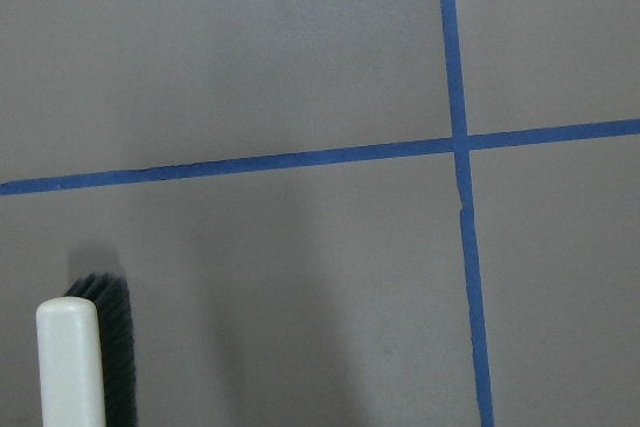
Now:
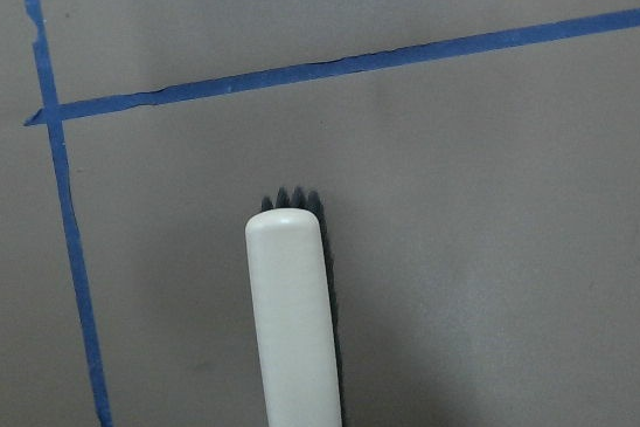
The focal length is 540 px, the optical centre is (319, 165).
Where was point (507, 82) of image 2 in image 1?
[283, 196]
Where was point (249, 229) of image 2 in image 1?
[39, 312]
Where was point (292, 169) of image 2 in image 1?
[105, 257]
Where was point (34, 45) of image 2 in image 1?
out of view
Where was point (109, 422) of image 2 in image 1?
out of view
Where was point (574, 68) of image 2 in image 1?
[337, 189]
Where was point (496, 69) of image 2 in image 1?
[275, 185]
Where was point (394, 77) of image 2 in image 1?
[192, 186]
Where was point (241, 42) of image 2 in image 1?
[70, 149]
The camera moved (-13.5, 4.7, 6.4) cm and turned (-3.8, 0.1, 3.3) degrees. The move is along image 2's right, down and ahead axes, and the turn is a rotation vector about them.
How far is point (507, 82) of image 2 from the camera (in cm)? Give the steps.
Same point in image 1: (283, 196)
Lens distortion: small
Without the rotation = (283, 196) rotated by (3.8, -0.1, -3.3) degrees = (283, 162)
Disparity in x = 283 - 507 = -224 px
Pixels from centre = 283 - 319 = -36 px
Depth = (focal length * move right - pixels from centre * move ahead) / disparity = (540 * (-13.5) - (-36) * 6.4) / (-224) = (-7290 - (-230.4)) / (-224) = -7059.6 / (-224) = 31.5 cm
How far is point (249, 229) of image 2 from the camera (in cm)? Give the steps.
Same point in image 1: (39, 312)
Lens distortion: small
Without the rotation = (39, 312) rotated by (3.8, -0.1, -3.3) degrees = (50, 290)
Disparity in x = 50 - 249 = -199 px
Pixels from centre = 50 - 319 = -269 px
Depth = (focal length * move right - pixels from centre * move ahead) / disparity = (540 * (-13.5) - (-269) * 6.4) / (-199) = (-7290 - (-1721.6)) / (-199) = -5568.4 / (-199) = 28.0 cm
